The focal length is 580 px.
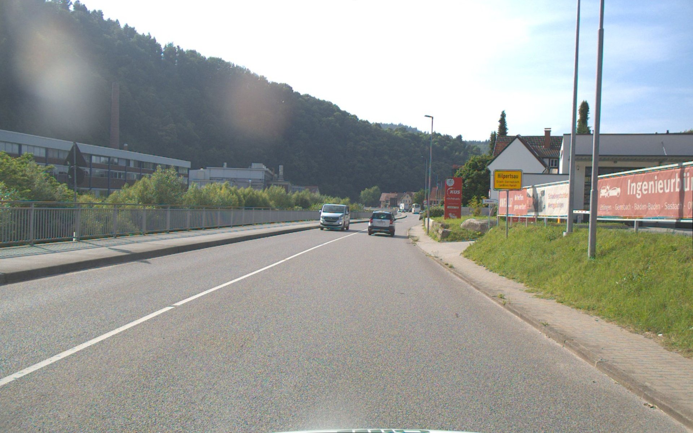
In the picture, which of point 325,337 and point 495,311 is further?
point 495,311

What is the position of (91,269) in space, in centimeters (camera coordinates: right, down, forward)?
(-563, 117, 1256)

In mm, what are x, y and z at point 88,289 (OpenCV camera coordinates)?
(-4398, 1227, 9739)

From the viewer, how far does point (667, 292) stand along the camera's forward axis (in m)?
8.01

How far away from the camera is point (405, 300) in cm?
989

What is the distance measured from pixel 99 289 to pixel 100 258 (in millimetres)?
4984

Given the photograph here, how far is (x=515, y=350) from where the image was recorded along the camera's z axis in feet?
21.3

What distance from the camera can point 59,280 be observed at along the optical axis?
10814 millimetres

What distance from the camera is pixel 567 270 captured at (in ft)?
38.0

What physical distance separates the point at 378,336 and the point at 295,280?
5421mm

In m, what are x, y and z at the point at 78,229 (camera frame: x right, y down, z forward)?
(-8.87, 0.51, 18.92)

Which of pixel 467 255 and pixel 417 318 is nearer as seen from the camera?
pixel 417 318

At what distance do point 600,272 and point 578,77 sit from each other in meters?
6.20

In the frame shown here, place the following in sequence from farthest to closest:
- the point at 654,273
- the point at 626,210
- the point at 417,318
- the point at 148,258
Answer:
the point at 148,258, the point at 626,210, the point at 654,273, the point at 417,318

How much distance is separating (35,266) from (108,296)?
12.4 feet

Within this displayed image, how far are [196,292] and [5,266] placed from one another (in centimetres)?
409

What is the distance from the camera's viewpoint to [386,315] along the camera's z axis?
8.49 meters

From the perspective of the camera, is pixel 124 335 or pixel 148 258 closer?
pixel 124 335

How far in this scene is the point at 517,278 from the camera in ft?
43.1

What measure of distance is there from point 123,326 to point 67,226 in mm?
13015

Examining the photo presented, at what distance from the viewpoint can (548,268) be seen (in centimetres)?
1254

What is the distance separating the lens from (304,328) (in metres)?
7.28

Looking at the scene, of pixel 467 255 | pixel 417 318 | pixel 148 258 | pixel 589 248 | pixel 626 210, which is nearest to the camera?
pixel 417 318
